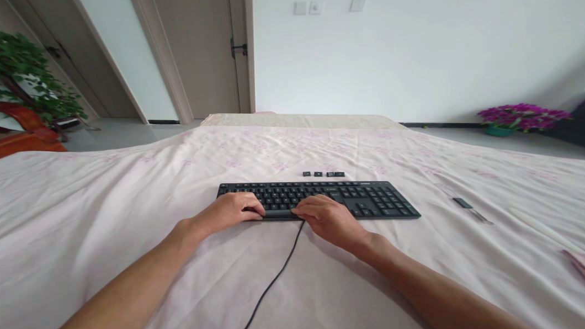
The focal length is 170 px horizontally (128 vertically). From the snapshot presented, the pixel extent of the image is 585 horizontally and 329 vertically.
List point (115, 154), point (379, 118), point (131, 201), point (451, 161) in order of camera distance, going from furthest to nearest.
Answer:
1. point (379, 118)
2. point (451, 161)
3. point (115, 154)
4. point (131, 201)

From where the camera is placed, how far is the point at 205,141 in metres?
0.633

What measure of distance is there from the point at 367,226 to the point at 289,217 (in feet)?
0.524

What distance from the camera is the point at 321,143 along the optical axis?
70.3 centimetres

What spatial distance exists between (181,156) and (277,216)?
16.42 inches

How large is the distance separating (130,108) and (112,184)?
203.1cm

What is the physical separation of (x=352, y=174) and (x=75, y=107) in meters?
2.676

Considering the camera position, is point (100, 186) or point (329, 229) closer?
point (329, 229)

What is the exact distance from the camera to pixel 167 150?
553mm

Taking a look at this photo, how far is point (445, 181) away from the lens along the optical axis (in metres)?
0.567

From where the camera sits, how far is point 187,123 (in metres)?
1.878

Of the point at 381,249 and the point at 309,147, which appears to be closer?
the point at 381,249

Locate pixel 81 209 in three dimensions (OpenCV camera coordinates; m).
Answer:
(-0.478, 0.138, 0.309)

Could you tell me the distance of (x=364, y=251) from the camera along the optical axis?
11.17 inches

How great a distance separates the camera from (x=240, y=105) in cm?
193.0

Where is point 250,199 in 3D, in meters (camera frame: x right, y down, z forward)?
(-0.078, 0.085, 0.309)

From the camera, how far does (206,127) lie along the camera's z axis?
2.442ft

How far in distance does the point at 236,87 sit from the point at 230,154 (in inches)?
64.41

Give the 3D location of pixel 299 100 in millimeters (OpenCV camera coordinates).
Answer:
(58, -928, 1892)

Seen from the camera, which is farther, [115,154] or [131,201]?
[115,154]

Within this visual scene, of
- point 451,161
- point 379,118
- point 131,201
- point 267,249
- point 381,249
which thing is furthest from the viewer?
point 379,118

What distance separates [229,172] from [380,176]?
1.419 ft

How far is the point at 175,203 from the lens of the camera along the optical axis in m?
0.369
